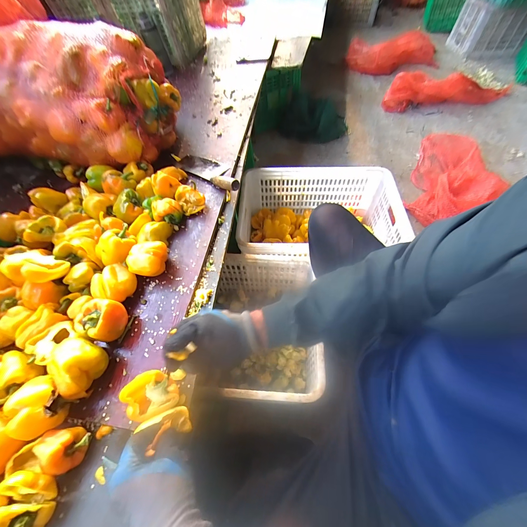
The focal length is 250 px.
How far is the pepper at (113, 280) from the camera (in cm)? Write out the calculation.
Endpoints: (90, 283), (137, 283)
Real size: about 10.3 cm
Size in the image = 137 - 90 = 47 px
Depth = focal length * real size / size in the image = 250 * 10.3 / 47 = 54.8 cm
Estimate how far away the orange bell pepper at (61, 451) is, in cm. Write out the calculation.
Endpoints: (32, 449), (87, 449)
Real size: about 8.6 cm
Size in the image = 87 - 32 = 55 px
Depth = focal length * real size / size in the image = 250 * 8.6 / 55 = 39.1 cm
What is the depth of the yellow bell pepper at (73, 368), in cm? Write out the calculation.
Endpoints: (98, 346), (60, 396)
Real size: about 11.0 cm
Size in the image = sqrt((98 - 60)^2 + (396 - 346)^2) = 63 px
Depth = focal length * real size / size in the image = 250 * 11.0 / 63 = 43.7 cm
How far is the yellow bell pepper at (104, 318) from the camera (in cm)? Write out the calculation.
Endpoints: (73, 320), (128, 320)
Real size: about 10.7 cm
Size in the image = 128 - 73 = 55 px
Depth = focal length * real size / size in the image = 250 * 10.7 / 55 = 48.6 cm
